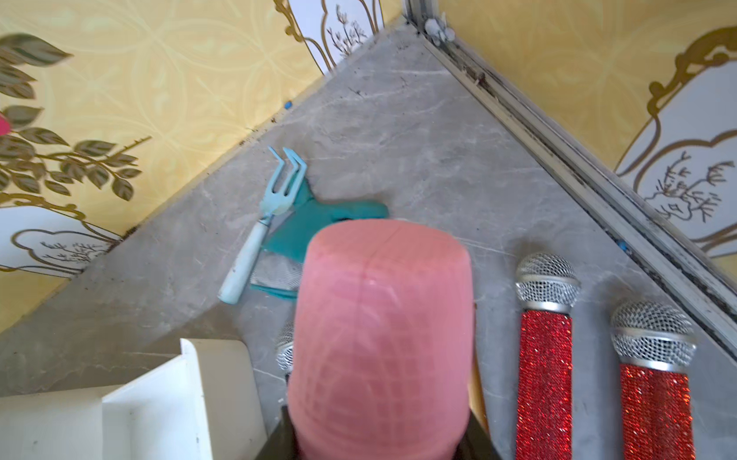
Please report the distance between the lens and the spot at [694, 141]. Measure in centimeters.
25.7 cm.
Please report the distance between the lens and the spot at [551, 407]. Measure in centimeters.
23.2 cm.
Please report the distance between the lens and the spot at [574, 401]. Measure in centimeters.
25.7 cm.
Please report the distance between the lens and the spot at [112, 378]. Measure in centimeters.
40.8 cm.
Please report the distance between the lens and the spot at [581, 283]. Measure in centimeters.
25.6 cm.
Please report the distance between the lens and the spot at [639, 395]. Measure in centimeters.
22.4 cm.
